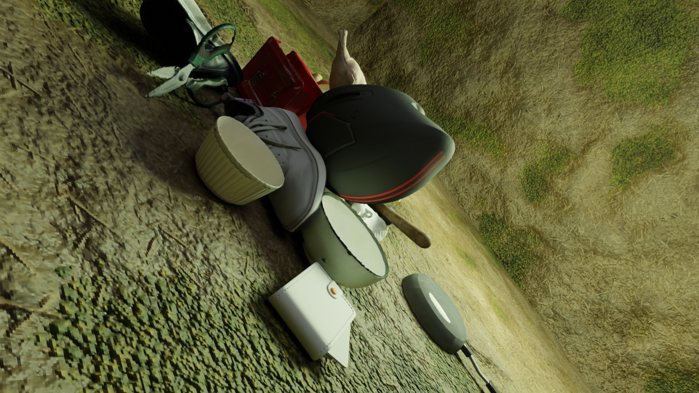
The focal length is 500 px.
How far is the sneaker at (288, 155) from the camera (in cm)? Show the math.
Opposite edges: (230, 99), (296, 230)
Real span parallel to the image plane ≈ 21.6 cm
Apparent span = √((296 − 230)² + (230 − 99)²) = 147 px
Depth = focal length × real span / apparent span = 500 × 21.6 / 147 = 73.5 cm
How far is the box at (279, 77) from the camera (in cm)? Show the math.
Opposite edges: (250, 59), (321, 94)
Real span parallel to the image plane ≈ 14.8 cm
Apparent span = √((321 − 250)² + (94 − 59)²) = 79 px
Depth = focal length × real span / apparent span = 500 × 14.8 / 79 = 93.7 cm
